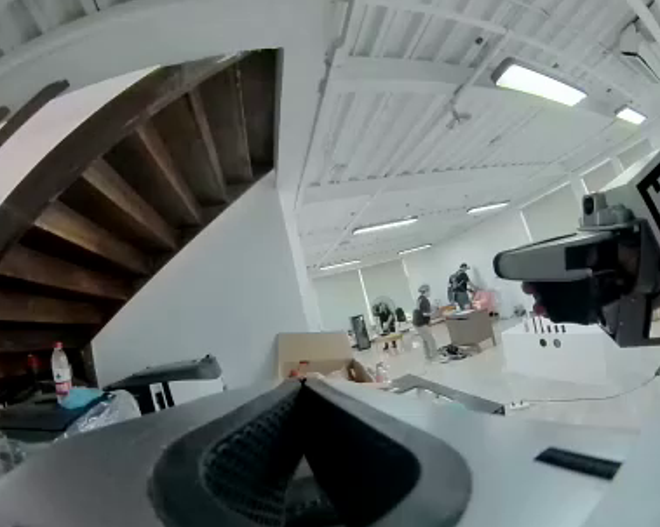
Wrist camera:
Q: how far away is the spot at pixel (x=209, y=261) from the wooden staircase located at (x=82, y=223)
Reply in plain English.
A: It's about 102 centimetres.
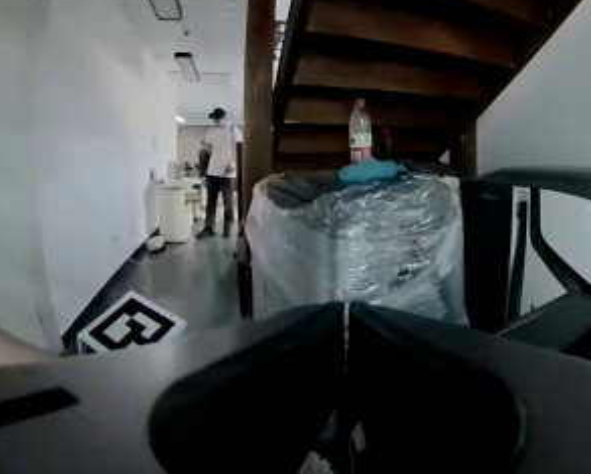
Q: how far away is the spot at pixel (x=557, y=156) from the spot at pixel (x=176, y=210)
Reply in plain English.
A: It's about 416 centimetres.
